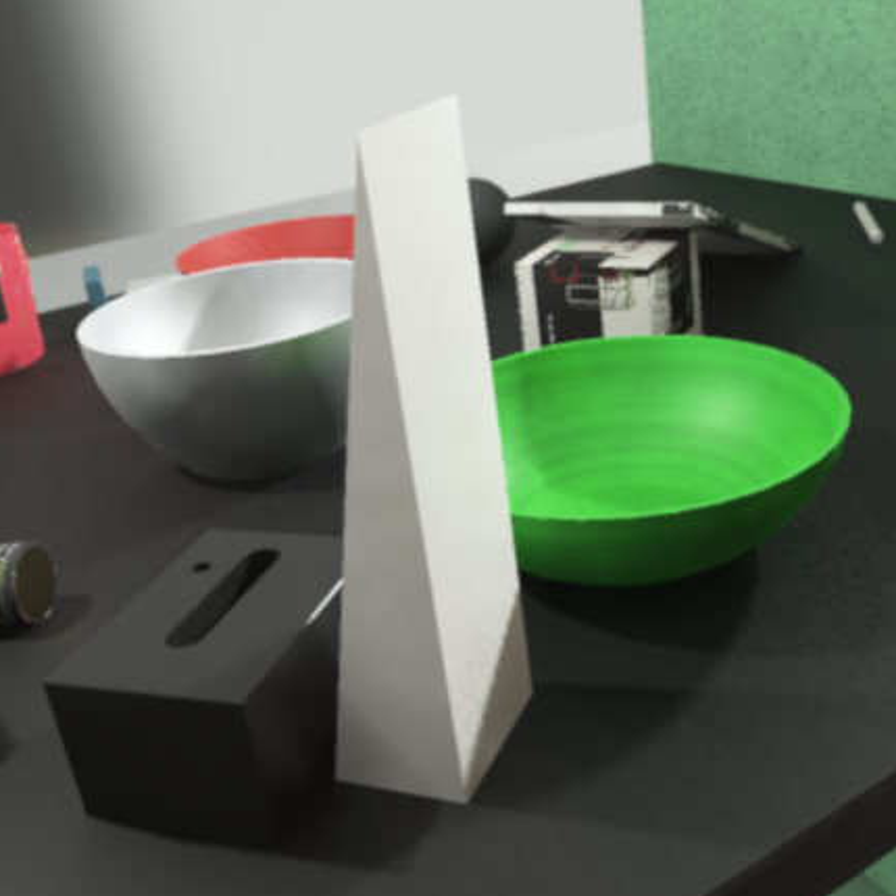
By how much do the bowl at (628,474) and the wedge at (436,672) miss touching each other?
Around 0.9 inches

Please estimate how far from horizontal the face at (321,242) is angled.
Around 53 deg

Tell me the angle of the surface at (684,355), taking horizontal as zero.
Around 74 deg

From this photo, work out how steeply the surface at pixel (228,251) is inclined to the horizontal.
Around 59 deg

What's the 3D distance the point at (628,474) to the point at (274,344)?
Around 6.8 inches

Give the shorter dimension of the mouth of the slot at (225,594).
Around 0.5 inches

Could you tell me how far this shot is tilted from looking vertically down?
Around 66 deg

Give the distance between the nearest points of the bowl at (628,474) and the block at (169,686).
Around 1.2 inches

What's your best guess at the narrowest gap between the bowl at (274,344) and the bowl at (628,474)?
Around 2.4 inches

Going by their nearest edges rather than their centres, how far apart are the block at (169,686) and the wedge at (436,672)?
Around 0.2 inches

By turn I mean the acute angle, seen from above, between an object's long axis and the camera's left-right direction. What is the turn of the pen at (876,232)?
Around 79 deg

